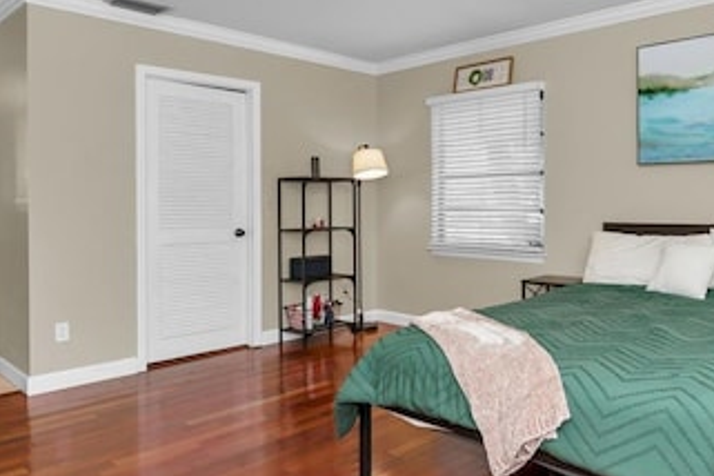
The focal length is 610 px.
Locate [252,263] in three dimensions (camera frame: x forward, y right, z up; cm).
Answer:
(540, -80, -21)

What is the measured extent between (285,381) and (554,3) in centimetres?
317

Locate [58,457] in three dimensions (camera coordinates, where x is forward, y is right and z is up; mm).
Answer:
(3302, -1347, -1032)

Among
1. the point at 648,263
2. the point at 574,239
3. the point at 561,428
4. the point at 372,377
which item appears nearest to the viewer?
the point at 561,428

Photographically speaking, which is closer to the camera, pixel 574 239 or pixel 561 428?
pixel 561 428

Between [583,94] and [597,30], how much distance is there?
1.55ft

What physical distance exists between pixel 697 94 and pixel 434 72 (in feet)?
8.14

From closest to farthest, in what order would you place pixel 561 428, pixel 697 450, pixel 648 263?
pixel 697 450, pixel 561 428, pixel 648 263

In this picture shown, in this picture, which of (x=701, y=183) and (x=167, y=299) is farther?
(x=167, y=299)

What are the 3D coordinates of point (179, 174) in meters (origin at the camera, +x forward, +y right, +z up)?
(5.05, -1.28, 0.49)

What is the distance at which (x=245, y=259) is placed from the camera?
17.8ft

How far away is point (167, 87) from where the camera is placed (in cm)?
497

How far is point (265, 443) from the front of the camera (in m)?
3.23

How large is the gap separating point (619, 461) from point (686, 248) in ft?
6.42

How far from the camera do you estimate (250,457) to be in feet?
10.1

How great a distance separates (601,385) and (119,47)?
4149 mm

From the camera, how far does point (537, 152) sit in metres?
4.62

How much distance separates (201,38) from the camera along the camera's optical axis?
16.6 ft

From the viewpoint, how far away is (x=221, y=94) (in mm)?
5228

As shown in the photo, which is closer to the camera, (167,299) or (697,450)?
(697,450)

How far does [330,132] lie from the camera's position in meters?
5.78

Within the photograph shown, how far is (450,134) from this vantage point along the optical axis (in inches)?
210

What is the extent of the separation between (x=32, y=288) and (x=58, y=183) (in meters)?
0.69
